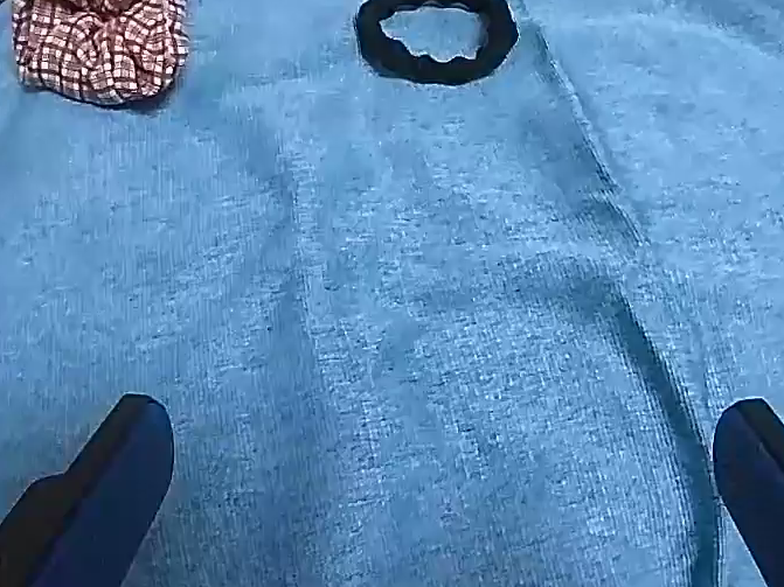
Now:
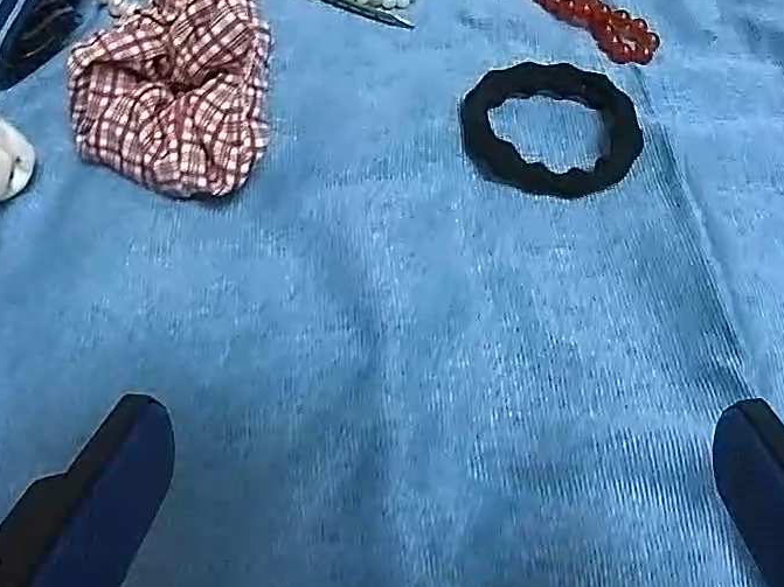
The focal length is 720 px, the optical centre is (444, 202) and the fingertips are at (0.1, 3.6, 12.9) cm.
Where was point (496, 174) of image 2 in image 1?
[389, 70]
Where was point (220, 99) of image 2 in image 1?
[146, 18]
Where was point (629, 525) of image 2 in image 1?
[528, 341]
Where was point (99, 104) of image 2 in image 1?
[40, 33]
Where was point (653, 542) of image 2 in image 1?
[551, 353]
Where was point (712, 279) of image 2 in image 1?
[586, 135]
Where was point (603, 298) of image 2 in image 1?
[489, 159]
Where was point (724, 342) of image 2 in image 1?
[599, 181]
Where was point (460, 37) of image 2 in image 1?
out of view
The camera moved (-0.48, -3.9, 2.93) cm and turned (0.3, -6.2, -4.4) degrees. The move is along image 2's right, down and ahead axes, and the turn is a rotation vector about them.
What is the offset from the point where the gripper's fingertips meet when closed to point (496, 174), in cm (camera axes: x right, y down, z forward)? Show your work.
In image 1: (389, 70)
Lens distortion: small
Corrected for the turn = (389, 70) rotated by (-0.3, 6.2, 4.4) degrees = (477, 73)
Parallax in y = 73 - 174 = -101 px
Pixels from centre = 73 - 202 = -129 px
Depth = (focal length * move down - pixels from centre * move ahead) / parallax = (720 * (-3.9) - (-129) * 2.93) / (-101) = (-2808 - (-377.97)) / (-101) = -2430.03 / (-101) = 24.1 cm
Right of the camera = (x - centre x) * depth / focal length = (496 - 444) * 24.1 / 720 = 1.7 cm
Down from the camera = (y - centre y) * depth / focal length = (174 - 202) * 24.1 / 720 = -0.9 cm
From the fingertips = (right, down, depth) - fingertips = (1.7, -0.9, 24.1) - (0.1, 3.6, 12.9) = (1.6, -4.5, 11.2) cm
Between the fingers? no
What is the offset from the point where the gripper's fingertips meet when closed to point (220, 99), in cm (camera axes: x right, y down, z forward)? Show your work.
In image 1: (146, 18)
Lens distortion: too large to triangulate
Estimated depth ≈ 21.2 cm
Right of the camera ≈ -6.9 cm
Down from the camera ≈ -3.1 cm
From the fingertips = (right, down, depth) - fingertips = (-6.9, -3.1, 21.2) - (0.1, 3.6, 12.9) = (-7.0, -6.7, 8.3) cm
Between the fingers? no
